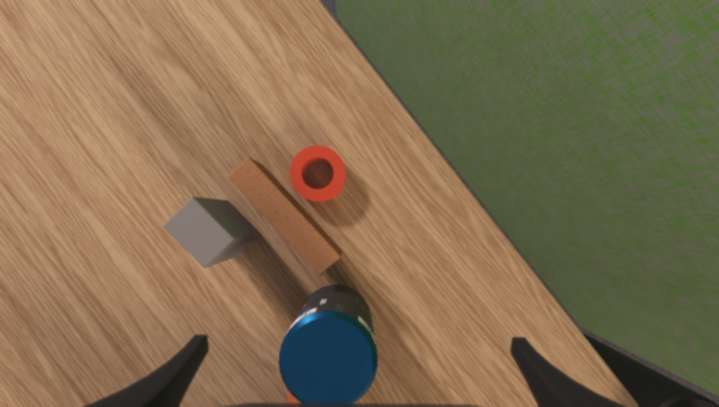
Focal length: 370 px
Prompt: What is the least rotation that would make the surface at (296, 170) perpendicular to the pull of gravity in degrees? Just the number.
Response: 0

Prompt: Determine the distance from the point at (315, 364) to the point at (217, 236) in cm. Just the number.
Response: 12.5

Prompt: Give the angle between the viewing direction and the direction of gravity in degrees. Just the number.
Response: 2

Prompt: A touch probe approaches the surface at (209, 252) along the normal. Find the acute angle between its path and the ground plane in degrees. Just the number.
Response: 90

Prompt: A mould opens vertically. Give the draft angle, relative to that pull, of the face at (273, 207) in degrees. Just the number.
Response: 90

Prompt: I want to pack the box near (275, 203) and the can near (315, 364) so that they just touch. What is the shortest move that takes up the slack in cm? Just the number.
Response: 1.7

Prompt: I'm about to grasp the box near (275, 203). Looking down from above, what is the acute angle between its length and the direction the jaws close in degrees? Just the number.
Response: 47

